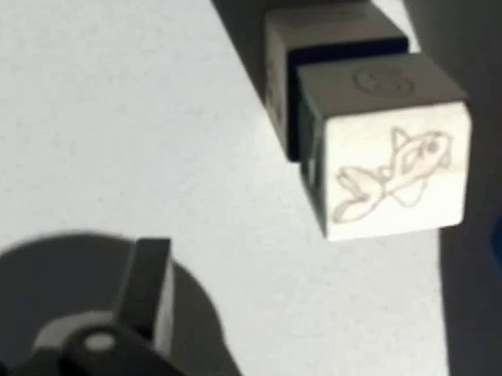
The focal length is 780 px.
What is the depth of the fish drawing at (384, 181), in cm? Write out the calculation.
True span ≈ 2.9 cm
Endpoints: (334, 219), (447, 135)
Span in the image = sqrt((447 - 334)^2 + (219 - 135)^2) = 141 px
Distance = focal length * true span / span in the image = 780 * 2.9 / 141 = 16.0 cm
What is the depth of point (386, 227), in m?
0.167
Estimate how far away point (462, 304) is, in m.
0.259
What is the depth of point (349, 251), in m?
0.243
